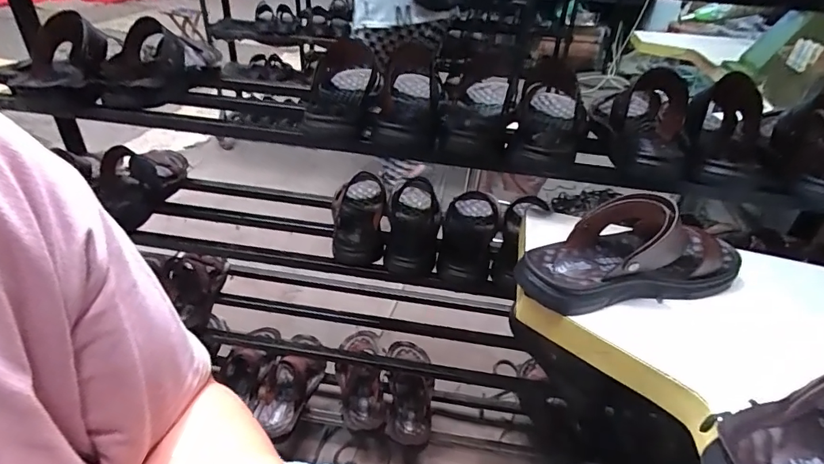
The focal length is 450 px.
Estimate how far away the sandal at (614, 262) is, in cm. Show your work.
Edges: (515, 279), (736, 250)
Real size ≈ 24.9 cm
Size in pixels = √((736 - 515)² + (279 - 250)²) = 223 px
Distance = focal length × real size / size in pixels = 450 × 24.9 / 223 = 50.2 cm
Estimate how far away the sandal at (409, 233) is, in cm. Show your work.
Edges: (417, 177), (409, 277)
Real size ≈ 18.5 cm
Size in pixels = √((417 - 409)² + (277 - 177)²) = 100 px
Distance = focal length × real size / size in pixels = 450 × 18.5 / 100 = 83.2 cm
